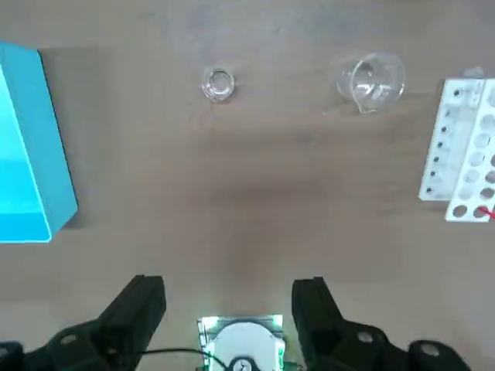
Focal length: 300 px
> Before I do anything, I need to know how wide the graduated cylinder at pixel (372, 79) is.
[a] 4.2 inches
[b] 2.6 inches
[a] 4.2 inches
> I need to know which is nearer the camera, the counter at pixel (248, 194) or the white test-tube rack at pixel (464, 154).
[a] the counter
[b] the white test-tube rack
[b] the white test-tube rack
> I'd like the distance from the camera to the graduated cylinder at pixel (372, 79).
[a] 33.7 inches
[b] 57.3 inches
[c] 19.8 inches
[c] 19.8 inches
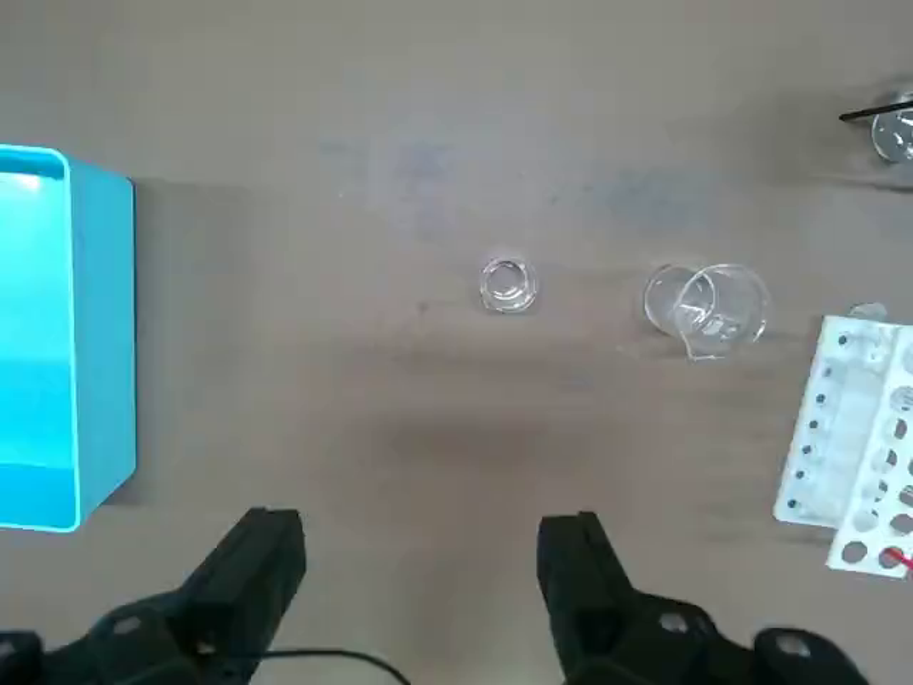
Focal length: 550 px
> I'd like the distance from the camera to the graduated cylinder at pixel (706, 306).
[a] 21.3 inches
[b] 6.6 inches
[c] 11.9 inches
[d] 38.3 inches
[a] 21.3 inches
